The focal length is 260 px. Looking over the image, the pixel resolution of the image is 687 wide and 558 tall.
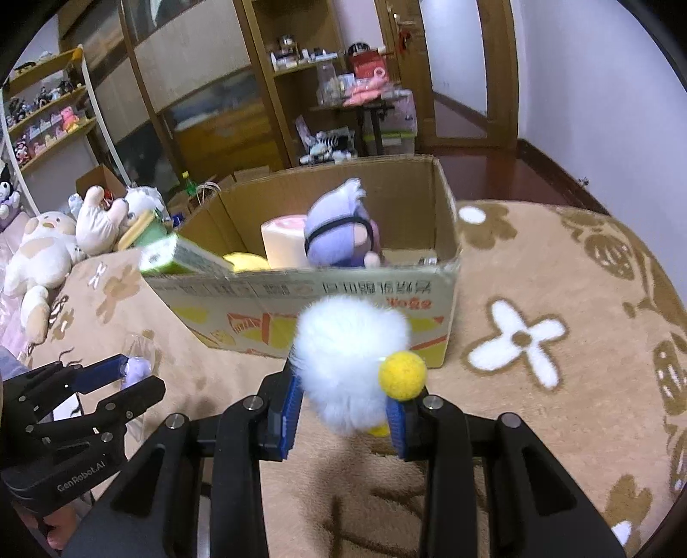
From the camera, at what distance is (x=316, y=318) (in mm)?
97

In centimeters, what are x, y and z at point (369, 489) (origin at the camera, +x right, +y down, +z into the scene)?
(1.9, 13.9, 14.1)

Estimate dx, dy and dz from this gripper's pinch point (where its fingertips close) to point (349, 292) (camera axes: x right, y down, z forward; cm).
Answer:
(0.3, -3.3, 0.7)

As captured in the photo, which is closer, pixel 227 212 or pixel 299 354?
pixel 299 354

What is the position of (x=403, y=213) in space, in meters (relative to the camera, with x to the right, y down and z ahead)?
(0.060, -0.071, 0.249)

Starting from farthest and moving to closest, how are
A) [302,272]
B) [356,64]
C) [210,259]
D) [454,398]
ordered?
[356,64]
[210,259]
[454,398]
[302,272]

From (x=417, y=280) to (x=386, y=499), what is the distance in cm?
14.6

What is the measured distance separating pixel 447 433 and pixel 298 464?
0.484ft

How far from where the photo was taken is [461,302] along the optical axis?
0.739 feet

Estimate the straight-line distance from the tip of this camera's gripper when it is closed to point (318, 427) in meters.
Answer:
0.09

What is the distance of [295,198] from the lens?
263mm

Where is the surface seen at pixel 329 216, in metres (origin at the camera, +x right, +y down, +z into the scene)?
(-0.009, -0.047, 0.178)

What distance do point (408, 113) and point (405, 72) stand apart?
45.0cm

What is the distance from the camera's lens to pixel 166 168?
132.4cm

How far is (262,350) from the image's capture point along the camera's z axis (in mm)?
222

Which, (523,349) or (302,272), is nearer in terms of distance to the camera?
(302,272)

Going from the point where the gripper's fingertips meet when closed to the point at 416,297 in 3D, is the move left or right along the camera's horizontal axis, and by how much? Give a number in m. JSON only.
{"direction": "right", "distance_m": 0.036}

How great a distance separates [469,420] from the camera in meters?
0.07

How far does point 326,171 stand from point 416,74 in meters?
1.65

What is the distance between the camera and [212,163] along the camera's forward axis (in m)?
1.28

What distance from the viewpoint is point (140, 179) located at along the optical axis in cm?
135.1

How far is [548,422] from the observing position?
0.13 metres

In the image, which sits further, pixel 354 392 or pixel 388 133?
pixel 388 133

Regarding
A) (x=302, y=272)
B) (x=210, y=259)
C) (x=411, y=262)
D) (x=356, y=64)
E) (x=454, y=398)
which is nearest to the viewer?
(x=302, y=272)

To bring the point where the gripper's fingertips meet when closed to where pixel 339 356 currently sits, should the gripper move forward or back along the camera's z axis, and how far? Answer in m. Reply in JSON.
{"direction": "back", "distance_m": 0.043}

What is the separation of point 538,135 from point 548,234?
1704 mm

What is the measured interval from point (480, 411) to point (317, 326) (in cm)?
14.8
